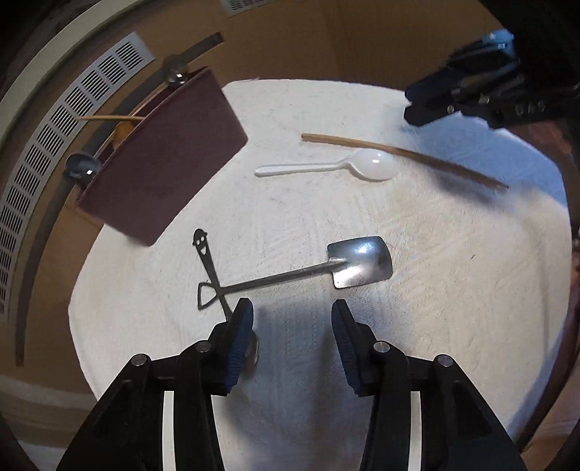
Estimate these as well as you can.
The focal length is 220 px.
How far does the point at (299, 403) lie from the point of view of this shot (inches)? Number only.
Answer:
4.5
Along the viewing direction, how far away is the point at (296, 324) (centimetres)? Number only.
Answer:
13.8
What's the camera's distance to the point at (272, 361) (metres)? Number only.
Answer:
0.132
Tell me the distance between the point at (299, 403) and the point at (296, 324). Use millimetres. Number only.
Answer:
54
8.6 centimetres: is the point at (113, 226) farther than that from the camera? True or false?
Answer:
True.
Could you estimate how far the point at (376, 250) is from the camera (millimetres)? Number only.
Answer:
140
